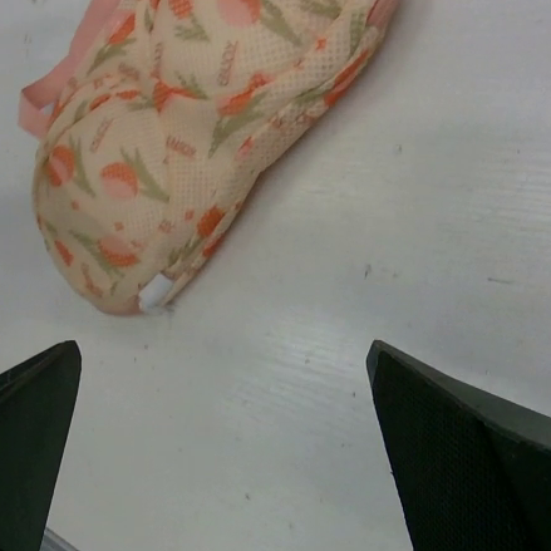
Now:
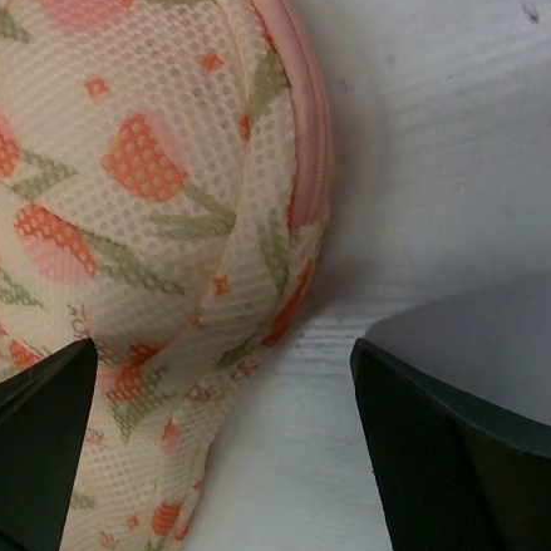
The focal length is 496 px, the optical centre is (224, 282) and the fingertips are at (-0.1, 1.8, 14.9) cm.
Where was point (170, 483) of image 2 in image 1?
[224, 191]
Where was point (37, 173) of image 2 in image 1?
out of view
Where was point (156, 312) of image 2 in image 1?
[280, 53]
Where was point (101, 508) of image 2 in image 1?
[171, 201]
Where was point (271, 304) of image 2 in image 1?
[342, 61]
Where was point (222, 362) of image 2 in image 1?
[299, 98]
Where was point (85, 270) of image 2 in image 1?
[251, 18]
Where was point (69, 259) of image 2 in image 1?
[244, 10]
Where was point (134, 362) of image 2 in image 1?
[248, 88]
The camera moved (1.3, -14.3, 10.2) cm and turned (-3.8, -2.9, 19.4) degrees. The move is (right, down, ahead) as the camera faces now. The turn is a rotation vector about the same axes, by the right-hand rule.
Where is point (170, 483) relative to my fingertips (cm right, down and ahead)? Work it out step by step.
Same point in image 1: (224, 191)
Lens distortion: small
Corrected for the turn = (224, 191) rotated by (3.8, 2.9, -19.4) degrees = (213, 158)
Parallax in y = 158 - 483 = -325 px
Pixels from centre = 158 - 282 = -124 px
Depth = (focal length · move down - pixels from centre · move ahead) / parallax = (496 · (-14.3) - (-124) · 10.2) / (-325) = (-7092.8 - (-1264.8)) / (-325) = -5828 / (-325) = 17.9 cm
Right of the camera = (x - centre x) · depth / focal length = (170 - 224) · 17.9 / 496 = -1.9 cm
Down from the camera = (y - centre y) · depth / focal length = (483 - 282) · 17.9 / 496 = 7.3 cm
From the fingertips = (right, down, depth) - fingertips = (-1.9, 7.3, 17.9) - (-0.1, 1.8, 14.9) = (-1.8, 5.5, 3.0) cm
Would closing now pinch that exact spot? no
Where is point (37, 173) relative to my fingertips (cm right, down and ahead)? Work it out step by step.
Same point in image 1: out of view, so can't triangulate
Depth ≈ 13.0 cm
Right of the camera = (x - centre x) · depth / focal length = (37 - 224) · 13.0 / 496 = -4.9 cm
Down from the camera = (y - centre y) · depth / focal length = (173 - 282) · 13.0 / 496 = -2.9 cm
From the fingertips = (right, down, depth) - fingertips = (-4.9, -2.9, 13.0) - (-0.1, 1.8, 14.9) = (-4.8, -4.7, -1.9) cm
Would closing now pinch that exact spot? no
